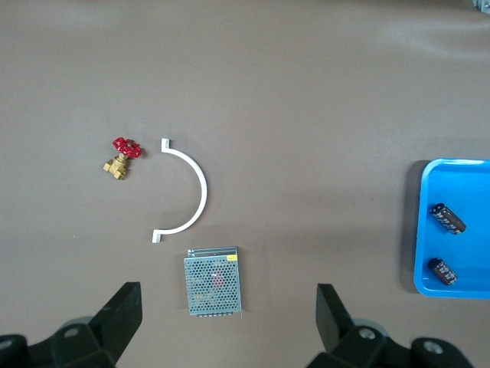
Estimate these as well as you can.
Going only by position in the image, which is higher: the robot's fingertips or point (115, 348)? the robot's fingertips
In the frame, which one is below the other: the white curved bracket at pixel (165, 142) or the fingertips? the fingertips
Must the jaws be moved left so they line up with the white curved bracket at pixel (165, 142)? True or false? true
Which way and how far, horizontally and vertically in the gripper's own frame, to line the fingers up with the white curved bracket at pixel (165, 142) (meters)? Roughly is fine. 0.14 m to the left / 0.11 m up
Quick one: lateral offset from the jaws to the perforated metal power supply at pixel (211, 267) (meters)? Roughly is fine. 0.06 m to the left
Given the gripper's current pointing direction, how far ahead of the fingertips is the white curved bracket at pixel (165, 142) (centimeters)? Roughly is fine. approximately 40 cm
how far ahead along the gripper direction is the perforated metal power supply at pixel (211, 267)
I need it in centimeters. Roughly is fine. approximately 37 cm
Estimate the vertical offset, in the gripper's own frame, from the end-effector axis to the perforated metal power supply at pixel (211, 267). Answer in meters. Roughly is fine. 0.12 m down
